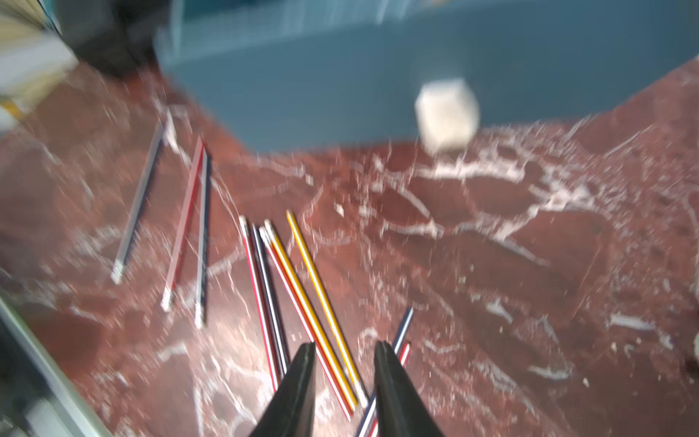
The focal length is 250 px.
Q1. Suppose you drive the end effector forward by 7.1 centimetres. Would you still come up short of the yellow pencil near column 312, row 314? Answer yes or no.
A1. Yes

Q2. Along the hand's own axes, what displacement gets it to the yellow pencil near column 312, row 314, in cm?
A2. left by 3.2 / down by 10.5 / forward by 11.6

